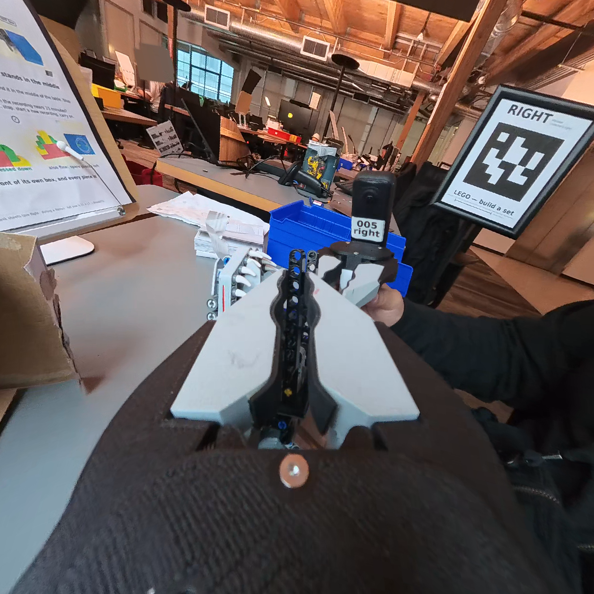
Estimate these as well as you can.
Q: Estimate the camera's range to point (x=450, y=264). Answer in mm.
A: 1114 mm
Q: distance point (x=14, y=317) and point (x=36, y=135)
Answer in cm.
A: 25.1 cm
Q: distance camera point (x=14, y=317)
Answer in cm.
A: 17.1 cm
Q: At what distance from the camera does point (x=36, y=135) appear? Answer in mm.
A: 284 mm
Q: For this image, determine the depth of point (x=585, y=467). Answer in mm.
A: 243 mm
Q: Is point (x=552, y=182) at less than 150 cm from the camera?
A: yes
